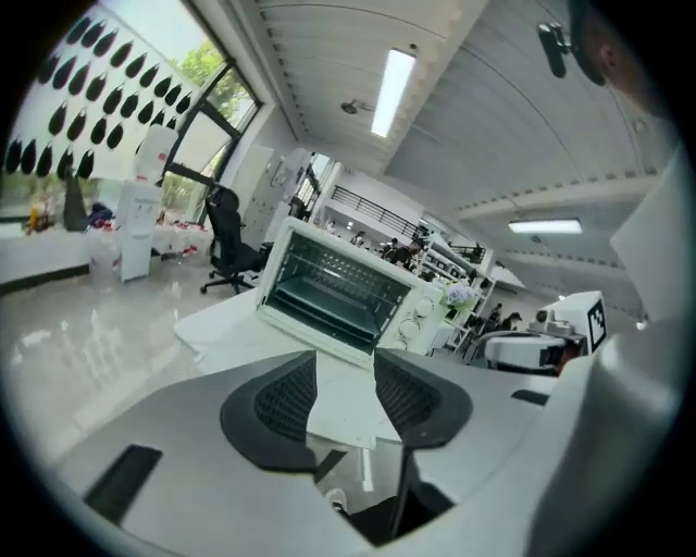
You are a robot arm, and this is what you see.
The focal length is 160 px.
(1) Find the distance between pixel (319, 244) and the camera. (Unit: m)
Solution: 0.393m.
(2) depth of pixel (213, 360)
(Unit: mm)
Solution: 217mm.
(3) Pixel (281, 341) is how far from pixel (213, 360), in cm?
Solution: 16.0cm.
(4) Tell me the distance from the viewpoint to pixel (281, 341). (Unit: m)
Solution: 0.359m.
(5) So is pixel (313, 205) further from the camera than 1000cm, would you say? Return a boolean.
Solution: False
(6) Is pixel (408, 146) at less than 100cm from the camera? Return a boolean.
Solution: False
